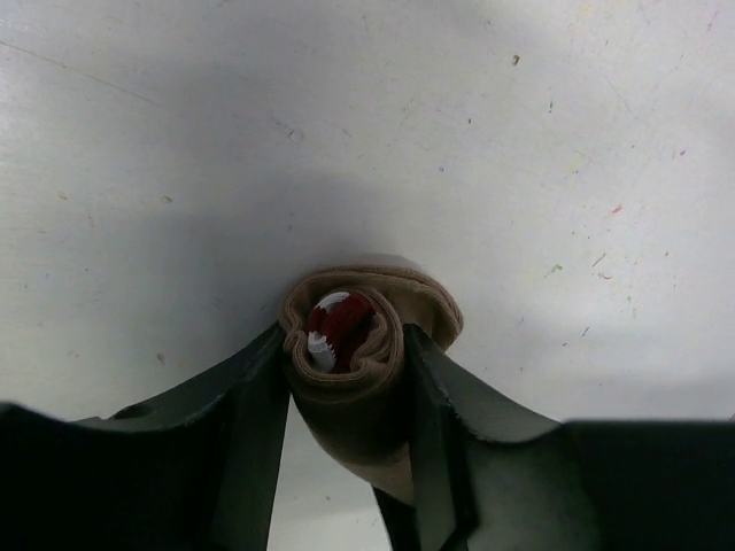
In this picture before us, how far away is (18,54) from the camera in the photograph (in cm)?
8.6

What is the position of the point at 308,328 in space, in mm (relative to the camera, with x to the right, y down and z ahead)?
(-17, 15, 137)

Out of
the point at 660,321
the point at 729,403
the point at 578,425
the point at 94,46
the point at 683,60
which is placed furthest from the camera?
the point at 729,403

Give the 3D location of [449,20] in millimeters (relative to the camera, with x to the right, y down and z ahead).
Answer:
(23, -71, 122)

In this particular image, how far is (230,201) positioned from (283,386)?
5.4 centimetres

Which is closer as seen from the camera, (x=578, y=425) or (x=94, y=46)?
(x=578, y=425)

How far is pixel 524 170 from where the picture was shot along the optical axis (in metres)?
0.165

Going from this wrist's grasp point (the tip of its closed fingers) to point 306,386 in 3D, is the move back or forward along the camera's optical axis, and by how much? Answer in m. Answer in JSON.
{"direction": "back", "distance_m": 0.023}

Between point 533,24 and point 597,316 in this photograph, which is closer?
point 533,24

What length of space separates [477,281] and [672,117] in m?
0.110

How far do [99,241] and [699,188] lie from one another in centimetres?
27.2

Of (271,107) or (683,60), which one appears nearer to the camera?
(271,107)

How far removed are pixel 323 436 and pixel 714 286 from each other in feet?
1.034

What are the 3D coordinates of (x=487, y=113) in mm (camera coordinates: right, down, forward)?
(39, -53, 144)

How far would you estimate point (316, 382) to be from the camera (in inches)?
4.84

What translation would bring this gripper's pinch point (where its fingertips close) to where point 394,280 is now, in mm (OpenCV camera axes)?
(16, -17, 3)

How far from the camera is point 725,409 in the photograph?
516 mm

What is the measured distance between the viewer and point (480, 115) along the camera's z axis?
14.4 cm

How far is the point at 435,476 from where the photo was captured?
81 mm

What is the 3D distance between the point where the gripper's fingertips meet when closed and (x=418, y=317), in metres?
0.031

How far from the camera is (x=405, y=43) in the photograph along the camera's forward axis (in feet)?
0.394

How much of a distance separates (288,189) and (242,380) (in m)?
0.057

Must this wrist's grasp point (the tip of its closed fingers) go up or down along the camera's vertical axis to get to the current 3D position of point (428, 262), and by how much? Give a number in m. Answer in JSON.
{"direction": "up", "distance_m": 0.024}

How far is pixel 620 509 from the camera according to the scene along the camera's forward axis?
0.098 feet

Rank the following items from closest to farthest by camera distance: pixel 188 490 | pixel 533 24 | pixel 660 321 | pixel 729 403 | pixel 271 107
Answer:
pixel 188 490 → pixel 271 107 → pixel 533 24 → pixel 660 321 → pixel 729 403

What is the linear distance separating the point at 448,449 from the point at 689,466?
1.57 inches

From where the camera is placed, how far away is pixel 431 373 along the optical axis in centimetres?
9.8
